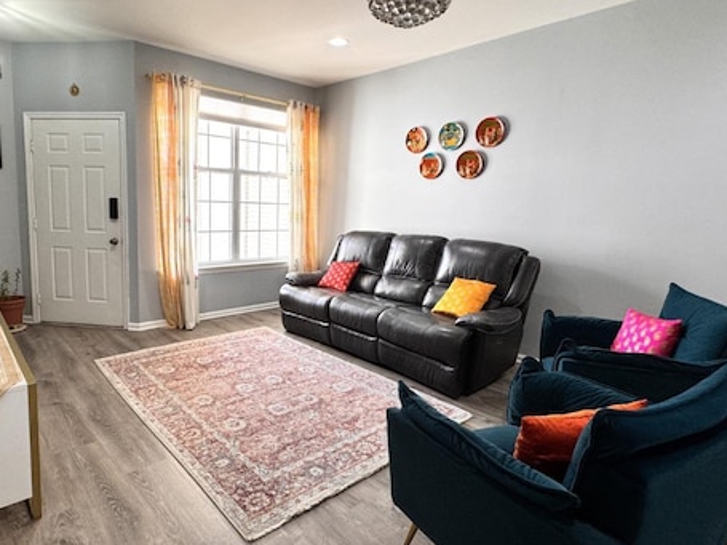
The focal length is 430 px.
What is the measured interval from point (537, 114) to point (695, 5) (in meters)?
1.04

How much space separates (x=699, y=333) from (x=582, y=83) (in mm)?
2048

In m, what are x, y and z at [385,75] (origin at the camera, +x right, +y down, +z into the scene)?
(0.20, -2.09, 4.48)

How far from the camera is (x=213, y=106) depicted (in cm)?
419

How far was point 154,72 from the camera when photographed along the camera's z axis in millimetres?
3635

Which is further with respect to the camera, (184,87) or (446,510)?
(184,87)

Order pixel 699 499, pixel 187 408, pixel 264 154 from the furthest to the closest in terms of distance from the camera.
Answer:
pixel 264 154 > pixel 187 408 > pixel 699 499

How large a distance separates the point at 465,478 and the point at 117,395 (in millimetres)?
2363

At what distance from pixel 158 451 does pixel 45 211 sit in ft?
9.52

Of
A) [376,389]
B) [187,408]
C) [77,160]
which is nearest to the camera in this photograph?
[187,408]

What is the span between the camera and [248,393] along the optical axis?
9.11 feet

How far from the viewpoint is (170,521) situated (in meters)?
1.69

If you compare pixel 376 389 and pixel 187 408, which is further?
pixel 376 389

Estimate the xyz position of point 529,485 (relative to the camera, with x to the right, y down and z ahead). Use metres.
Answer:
(0.37, 0.49, 1.07)

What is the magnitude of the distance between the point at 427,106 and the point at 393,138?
47cm

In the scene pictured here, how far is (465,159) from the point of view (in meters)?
3.98

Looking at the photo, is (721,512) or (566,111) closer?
(721,512)

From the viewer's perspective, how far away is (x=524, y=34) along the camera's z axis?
3.56 meters

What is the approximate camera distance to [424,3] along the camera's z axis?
6.10 ft

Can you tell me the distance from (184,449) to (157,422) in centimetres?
33

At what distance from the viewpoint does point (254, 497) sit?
6.11 feet

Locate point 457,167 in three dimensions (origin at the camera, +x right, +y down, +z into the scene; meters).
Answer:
(0.83, -0.99, 4.05)

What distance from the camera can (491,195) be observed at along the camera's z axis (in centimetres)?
390
